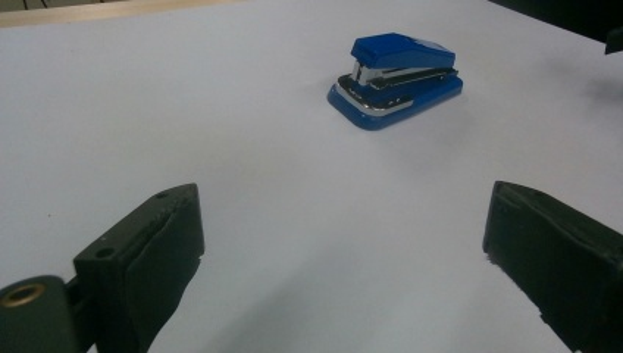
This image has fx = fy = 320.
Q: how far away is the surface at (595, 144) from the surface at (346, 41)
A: 25.7 centimeters
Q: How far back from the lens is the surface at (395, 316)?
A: 15.0 centimeters
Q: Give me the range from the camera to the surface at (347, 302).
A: 15.1 centimeters
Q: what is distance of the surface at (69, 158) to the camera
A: 18.8 centimeters
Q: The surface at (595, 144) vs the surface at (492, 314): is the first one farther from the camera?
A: Yes
